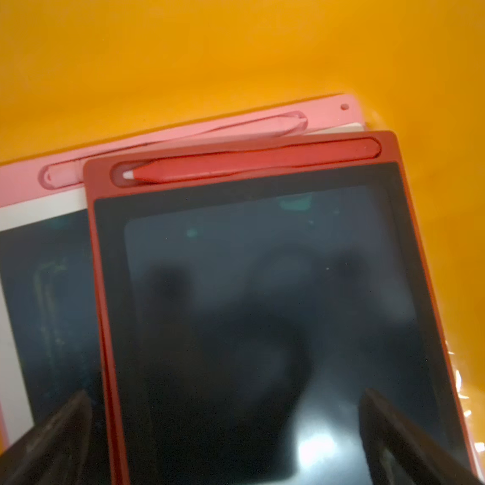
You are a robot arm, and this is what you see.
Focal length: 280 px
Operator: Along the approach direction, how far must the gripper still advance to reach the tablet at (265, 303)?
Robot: About 0.036 m.
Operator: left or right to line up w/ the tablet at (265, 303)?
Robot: Right.
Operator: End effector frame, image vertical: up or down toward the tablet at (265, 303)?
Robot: Up.
